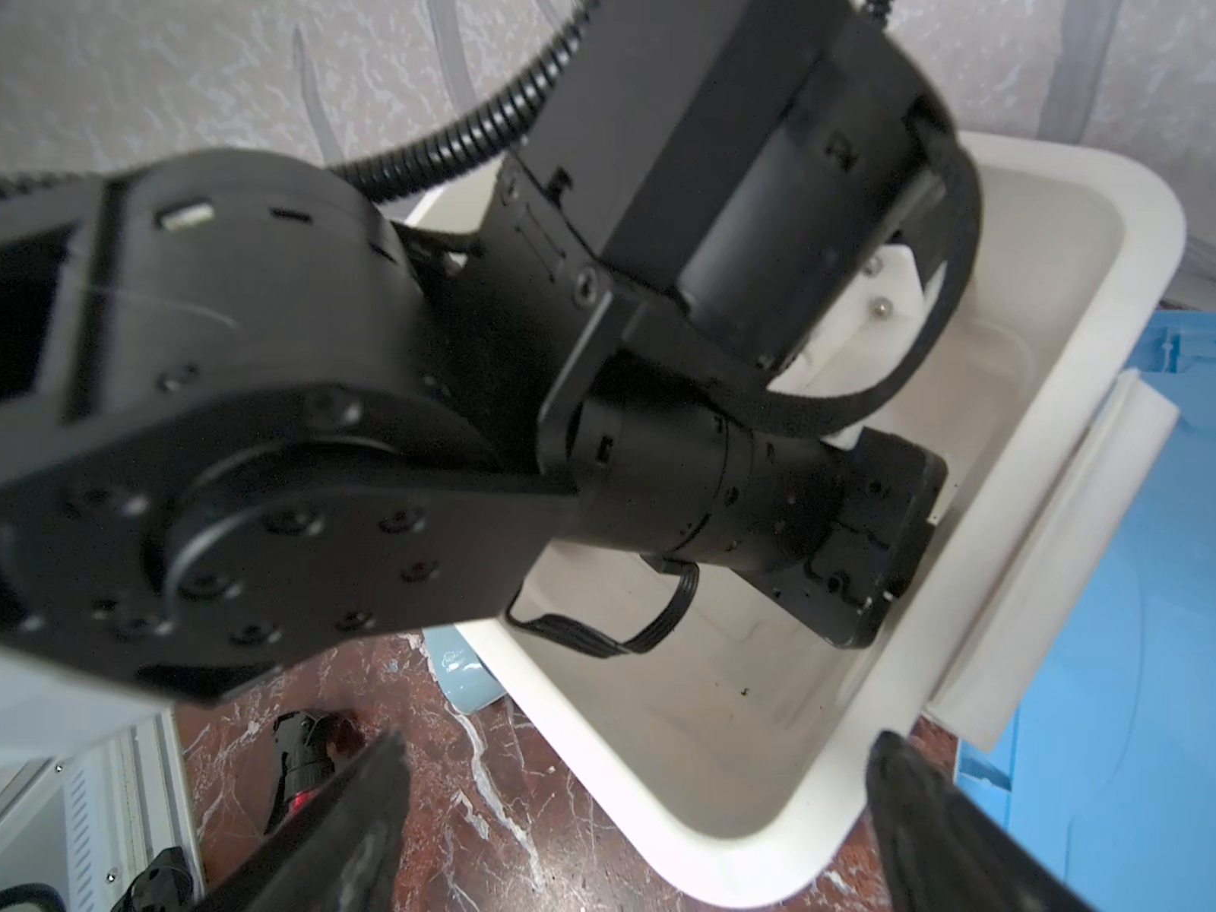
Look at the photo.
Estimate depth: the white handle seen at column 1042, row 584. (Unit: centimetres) 12.4 centimetres
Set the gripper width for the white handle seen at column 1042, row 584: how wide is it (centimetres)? 1.7 centimetres
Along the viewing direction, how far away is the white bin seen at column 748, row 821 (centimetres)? 13.5 centimetres
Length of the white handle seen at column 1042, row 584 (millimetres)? 96 millimetres
